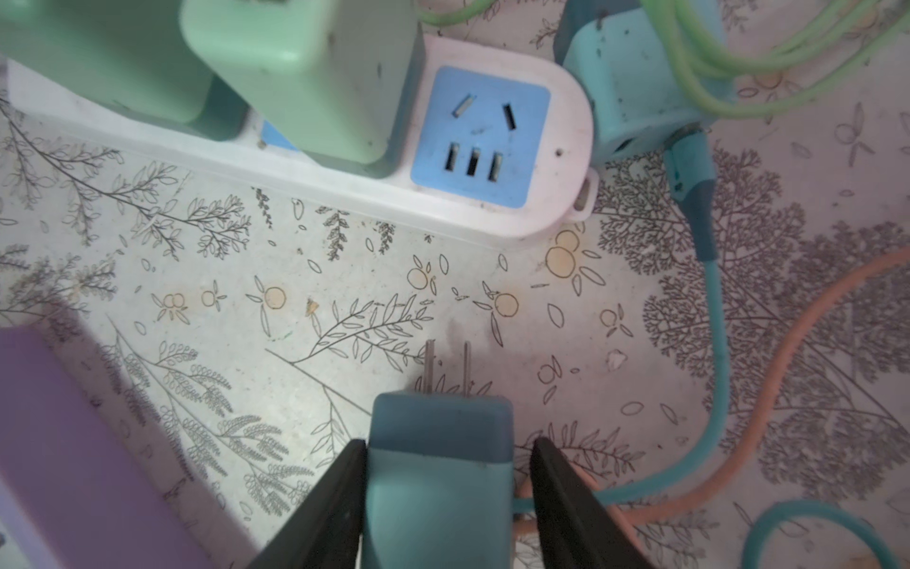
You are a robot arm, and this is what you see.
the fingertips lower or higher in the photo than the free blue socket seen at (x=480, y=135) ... lower
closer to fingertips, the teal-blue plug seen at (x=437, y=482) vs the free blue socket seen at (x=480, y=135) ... teal-blue plug
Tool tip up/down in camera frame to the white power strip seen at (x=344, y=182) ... up
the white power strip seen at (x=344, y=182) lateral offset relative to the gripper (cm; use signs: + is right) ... -3
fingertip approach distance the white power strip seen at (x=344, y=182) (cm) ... 3
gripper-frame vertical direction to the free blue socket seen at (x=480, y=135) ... up
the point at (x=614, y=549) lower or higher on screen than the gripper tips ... lower
